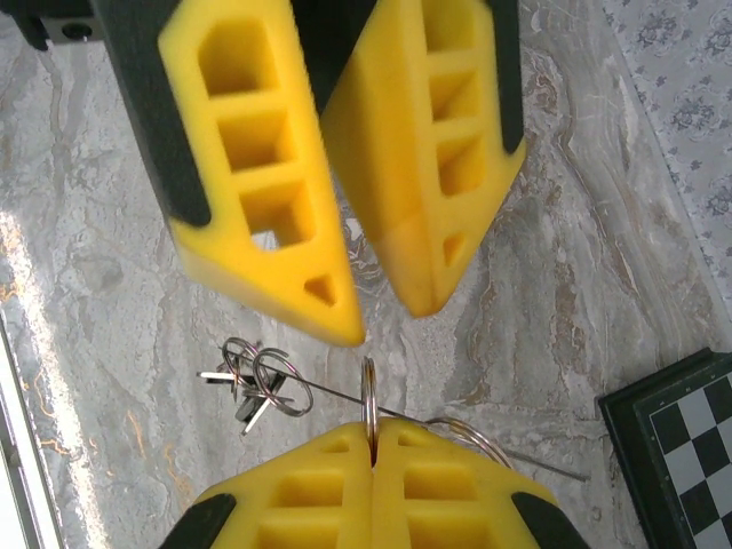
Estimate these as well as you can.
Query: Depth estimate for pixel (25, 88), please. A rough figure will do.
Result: 0.37 meters.
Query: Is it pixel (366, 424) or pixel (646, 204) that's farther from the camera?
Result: Pixel (646, 204).
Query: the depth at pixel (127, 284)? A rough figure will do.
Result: 0.36 meters.
